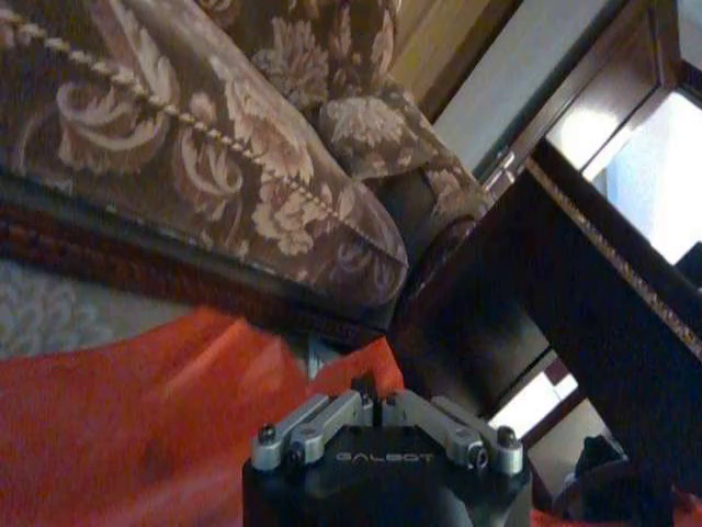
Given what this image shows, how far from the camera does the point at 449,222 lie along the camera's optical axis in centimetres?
125.8

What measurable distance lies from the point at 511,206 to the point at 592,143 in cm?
230.4

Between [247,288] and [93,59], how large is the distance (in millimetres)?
547

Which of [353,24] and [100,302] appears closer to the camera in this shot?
[100,302]

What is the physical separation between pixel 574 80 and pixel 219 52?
2.110 m

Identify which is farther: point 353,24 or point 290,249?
point 353,24

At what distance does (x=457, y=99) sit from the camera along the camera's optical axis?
2685 mm

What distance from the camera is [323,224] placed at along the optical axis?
2.841 feet

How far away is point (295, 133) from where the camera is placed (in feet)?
2.816

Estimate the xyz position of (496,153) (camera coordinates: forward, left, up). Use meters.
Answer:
(2.333, -0.918, 0.562)

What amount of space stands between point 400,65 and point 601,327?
8.639 feet

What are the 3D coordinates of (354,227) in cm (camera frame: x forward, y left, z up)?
(95.2, 0.3, 8.0)

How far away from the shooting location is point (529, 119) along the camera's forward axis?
7.282 feet

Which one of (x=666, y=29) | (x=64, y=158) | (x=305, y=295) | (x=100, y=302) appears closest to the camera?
(x=64, y=158)

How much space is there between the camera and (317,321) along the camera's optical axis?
1.206m

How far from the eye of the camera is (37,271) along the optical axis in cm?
72.2

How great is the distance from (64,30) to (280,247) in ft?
1.479

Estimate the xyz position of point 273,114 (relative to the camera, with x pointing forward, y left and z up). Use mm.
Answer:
(806, 186, 259)

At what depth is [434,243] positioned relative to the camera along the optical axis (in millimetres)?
1288

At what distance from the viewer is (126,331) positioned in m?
0.806

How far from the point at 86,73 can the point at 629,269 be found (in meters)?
0.787

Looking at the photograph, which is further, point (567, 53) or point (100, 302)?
point (567, 53)

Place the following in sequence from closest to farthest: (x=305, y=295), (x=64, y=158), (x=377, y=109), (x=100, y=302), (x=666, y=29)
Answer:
(x=64, y=158)
(x=100, y=302)
(x=305, y=295)
(x=377, y=109)
(x=666, y=29)
